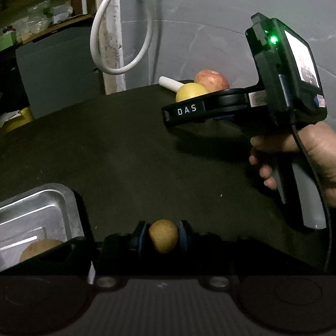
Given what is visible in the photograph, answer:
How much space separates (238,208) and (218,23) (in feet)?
1.143

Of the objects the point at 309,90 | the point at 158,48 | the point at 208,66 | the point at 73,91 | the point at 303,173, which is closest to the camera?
the point at 309,90

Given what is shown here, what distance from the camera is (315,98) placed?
11.7cm

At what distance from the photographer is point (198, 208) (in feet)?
0.623

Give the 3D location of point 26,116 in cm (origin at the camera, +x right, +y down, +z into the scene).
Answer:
(-106.1, -40.8, 112.3)

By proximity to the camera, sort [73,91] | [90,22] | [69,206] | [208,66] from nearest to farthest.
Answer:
[69,206]
[208,66]
[90,22]
[73,91]

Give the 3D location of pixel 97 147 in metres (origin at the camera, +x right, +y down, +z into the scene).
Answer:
(-0.095, -0.029, 0.248)

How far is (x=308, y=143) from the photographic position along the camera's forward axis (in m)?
0.120

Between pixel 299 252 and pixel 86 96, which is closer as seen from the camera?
pixel 299 252

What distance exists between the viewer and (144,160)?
234mm

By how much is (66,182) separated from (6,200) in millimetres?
84

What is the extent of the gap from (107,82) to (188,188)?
57.8 cm

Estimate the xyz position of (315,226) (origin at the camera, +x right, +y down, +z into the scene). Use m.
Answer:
(0.134, 0.050, 0.130)

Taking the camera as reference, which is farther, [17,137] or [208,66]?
[208,66]

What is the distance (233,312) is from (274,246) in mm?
154

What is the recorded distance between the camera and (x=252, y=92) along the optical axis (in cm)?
14.0

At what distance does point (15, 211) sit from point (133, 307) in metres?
0.203

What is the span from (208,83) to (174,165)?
0.192m

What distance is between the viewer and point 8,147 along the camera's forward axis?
249 millimetres

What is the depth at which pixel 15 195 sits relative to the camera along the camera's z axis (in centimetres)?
18.7

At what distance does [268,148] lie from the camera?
0.516ft

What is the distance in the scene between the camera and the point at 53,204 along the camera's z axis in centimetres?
17.9

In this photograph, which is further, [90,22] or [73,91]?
[73,91]
